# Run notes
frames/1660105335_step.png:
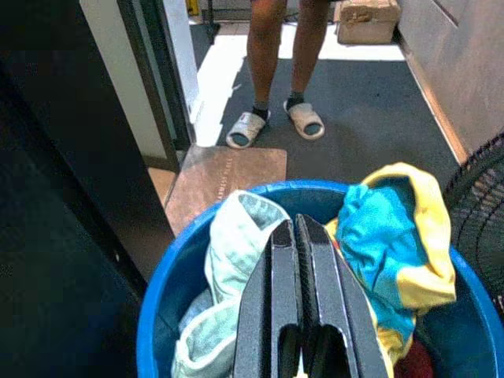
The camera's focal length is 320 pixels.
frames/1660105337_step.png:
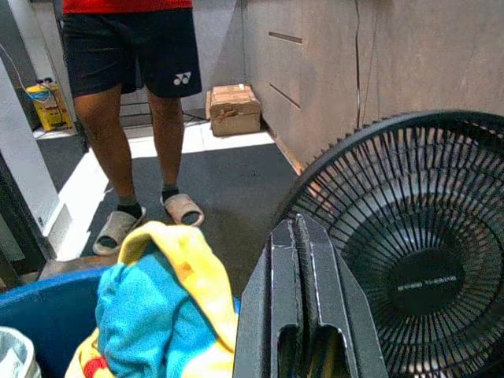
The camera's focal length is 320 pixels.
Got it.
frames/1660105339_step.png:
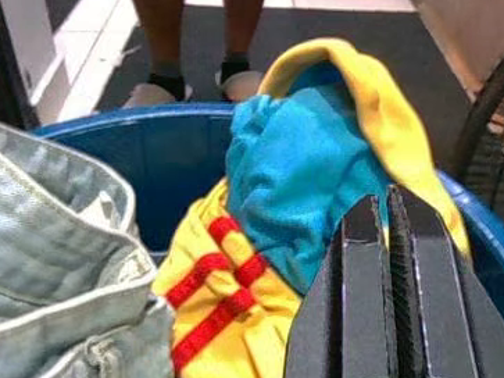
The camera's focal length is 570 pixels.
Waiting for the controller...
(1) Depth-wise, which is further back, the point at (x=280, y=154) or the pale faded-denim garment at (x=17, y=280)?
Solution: The point at (x=280, y=154)
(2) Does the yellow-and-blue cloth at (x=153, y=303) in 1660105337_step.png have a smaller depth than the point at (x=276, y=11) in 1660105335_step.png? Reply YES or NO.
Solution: YES
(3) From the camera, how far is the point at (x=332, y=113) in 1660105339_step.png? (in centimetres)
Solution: Around 31.3 cm
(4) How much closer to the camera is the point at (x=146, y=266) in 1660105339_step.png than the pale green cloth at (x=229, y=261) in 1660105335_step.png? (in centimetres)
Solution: 4.0 cm
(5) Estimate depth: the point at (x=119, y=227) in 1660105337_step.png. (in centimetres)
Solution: Around 114.2 cm
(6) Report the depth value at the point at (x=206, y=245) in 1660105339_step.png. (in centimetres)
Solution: Around 31.0 cm
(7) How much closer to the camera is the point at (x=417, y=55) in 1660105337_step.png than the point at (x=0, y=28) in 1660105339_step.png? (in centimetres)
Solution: 40.2 cm
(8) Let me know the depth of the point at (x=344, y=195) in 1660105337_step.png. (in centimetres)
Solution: Around 32.0 cm
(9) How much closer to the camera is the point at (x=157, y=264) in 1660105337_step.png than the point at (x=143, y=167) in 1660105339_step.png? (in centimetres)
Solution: 7.0 cm
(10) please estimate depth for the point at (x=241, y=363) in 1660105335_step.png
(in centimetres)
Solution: Around 6.6 cm
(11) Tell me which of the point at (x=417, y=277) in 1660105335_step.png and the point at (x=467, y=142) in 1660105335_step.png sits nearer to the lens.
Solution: The point at (x=417, y=277) in 1660105335_step.png
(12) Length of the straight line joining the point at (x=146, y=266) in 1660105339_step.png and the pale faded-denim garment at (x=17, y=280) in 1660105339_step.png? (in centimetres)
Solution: Around 5.2 cm
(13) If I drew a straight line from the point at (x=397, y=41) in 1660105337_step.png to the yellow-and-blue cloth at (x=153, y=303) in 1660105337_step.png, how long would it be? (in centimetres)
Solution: Around 73.3 cm
